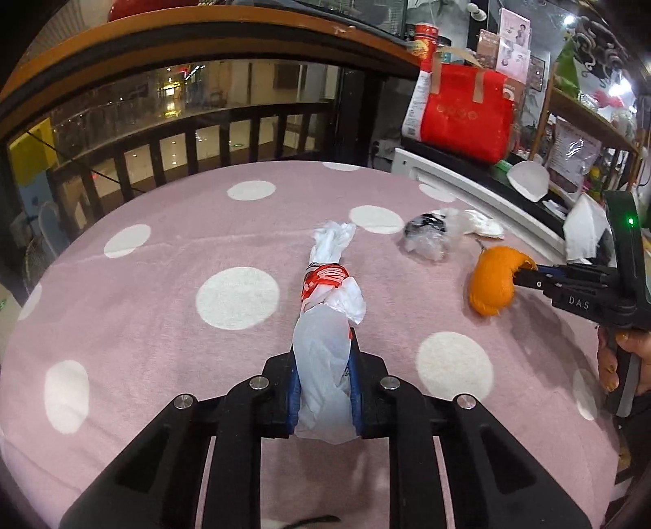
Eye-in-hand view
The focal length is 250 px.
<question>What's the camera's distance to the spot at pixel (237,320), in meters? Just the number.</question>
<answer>0.183</answer>
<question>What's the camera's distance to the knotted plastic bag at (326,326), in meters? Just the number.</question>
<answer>0.103</answer>
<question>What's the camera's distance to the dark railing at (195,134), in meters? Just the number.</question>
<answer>0.745</answer>
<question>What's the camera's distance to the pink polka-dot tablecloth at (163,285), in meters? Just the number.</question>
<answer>0.197</answer>
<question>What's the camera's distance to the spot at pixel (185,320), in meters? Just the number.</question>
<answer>0.175</answer>
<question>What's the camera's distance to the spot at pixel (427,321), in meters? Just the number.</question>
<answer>0.200</answer>
